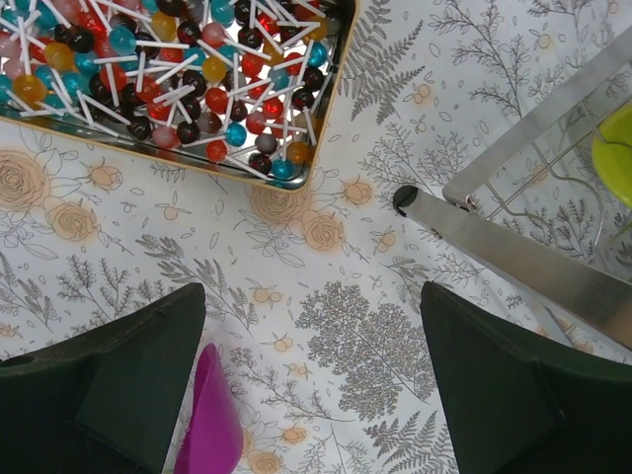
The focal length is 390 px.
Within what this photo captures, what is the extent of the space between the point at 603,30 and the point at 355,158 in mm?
201

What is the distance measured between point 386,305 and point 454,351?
206mm

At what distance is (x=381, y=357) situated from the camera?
33.1cm

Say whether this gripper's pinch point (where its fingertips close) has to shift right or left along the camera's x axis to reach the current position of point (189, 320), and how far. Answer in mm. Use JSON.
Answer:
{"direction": "left", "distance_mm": 41}

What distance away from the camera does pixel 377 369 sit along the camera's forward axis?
334mm

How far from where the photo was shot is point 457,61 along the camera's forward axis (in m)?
0.267

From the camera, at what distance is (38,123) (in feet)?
0.662

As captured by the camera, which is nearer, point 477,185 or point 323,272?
point 477,185

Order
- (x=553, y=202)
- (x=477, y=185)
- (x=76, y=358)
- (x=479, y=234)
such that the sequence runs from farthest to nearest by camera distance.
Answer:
(x=553, y=202) → (x=477, y=185) → (x=479, y=234) → (x=76, y=358)

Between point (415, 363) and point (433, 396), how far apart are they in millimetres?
42

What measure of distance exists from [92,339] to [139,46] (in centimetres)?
19.4

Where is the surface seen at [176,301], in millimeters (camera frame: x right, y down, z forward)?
(-43, 19, 120)

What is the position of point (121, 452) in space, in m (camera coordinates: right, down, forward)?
(-0.043, 0.047, 0.086)

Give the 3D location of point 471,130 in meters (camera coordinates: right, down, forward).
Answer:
(0.114, -0.081, 0.283)

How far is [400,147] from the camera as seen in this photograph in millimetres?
279

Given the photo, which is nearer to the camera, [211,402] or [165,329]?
[165,329]

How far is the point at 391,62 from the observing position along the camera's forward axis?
0.261 m

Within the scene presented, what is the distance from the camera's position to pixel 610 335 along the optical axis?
11.8cm

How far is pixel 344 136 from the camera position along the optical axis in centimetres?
27.1

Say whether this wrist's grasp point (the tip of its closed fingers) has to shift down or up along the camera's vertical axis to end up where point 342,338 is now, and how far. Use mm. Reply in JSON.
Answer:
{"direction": "down", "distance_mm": 60}

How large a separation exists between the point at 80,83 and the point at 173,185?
0.255ft

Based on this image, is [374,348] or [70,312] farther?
[374,348]

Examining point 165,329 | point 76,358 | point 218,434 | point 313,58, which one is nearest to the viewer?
point 76,358

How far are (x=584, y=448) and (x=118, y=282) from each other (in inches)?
11.20

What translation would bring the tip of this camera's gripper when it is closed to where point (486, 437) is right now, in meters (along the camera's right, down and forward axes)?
(0.042, 0.028, -0.058)

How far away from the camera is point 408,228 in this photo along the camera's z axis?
0.299 meters

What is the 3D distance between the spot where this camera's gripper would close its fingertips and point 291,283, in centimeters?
15.0
